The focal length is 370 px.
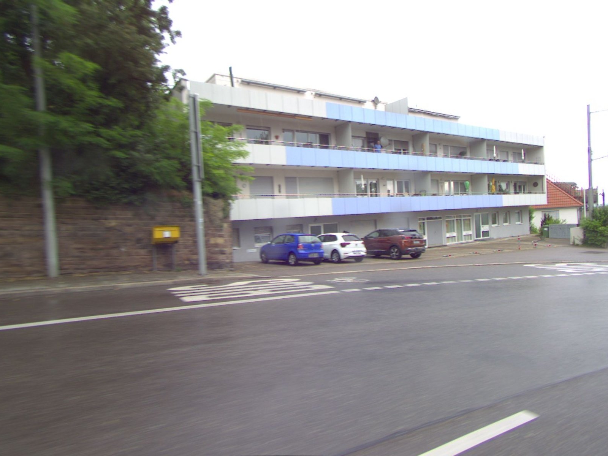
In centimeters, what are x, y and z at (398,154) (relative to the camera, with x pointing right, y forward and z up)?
(640, 2598, 480)

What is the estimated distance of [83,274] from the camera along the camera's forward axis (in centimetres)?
1021

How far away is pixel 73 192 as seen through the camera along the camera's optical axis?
11.2 metres

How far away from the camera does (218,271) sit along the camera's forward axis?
11.3 m

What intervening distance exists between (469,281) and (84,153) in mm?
12130

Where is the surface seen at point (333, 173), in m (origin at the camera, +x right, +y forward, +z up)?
(1.91, 24.55, 3.39)

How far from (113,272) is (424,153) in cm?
2377

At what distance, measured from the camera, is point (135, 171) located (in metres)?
12.2

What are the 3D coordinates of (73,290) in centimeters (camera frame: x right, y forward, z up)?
(-553, 870, -145)

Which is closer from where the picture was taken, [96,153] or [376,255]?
[96,153]

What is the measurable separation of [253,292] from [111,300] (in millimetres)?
5877

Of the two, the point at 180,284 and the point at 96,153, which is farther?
the point at 96,153

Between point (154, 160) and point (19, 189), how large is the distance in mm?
3807

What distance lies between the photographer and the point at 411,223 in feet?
95.2

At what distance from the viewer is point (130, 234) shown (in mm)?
12161

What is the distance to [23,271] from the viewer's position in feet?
34.1

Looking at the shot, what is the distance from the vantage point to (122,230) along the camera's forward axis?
472 inches

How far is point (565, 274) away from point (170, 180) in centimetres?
1385

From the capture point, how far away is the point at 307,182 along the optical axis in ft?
76.8

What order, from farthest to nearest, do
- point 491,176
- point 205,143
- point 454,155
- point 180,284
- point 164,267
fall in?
point 491,176, point 454,155, point 205,143, point 164,267, point 180,284

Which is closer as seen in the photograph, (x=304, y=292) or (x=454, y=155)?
(x=304, y=292)

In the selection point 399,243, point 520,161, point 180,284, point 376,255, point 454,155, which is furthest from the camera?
point 520,161

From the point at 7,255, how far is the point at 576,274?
17.6m
